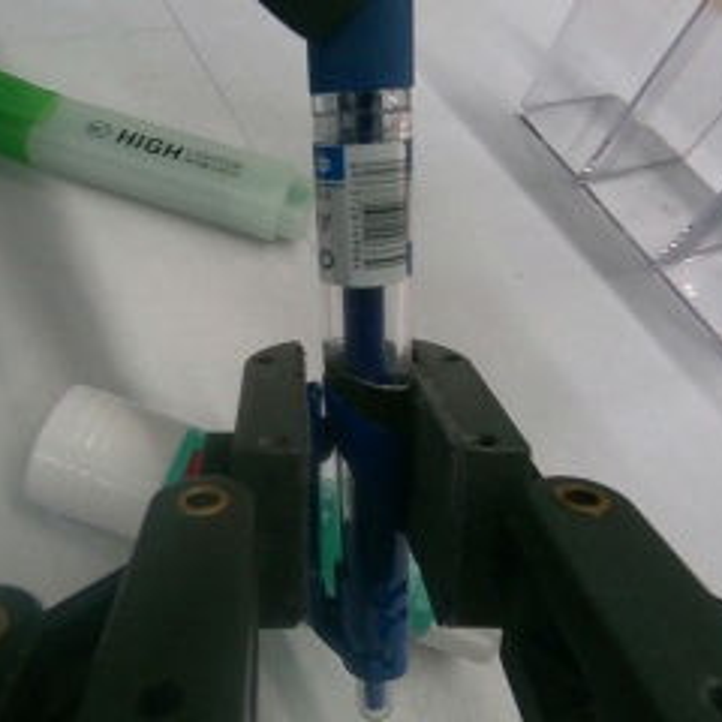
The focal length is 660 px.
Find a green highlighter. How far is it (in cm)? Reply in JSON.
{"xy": [100, 145], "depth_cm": 18.2}
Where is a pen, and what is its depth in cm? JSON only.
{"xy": [359, 227], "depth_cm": 8.4}
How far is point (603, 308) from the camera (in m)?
0.20
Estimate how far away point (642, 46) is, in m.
0.20
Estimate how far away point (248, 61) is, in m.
0.24
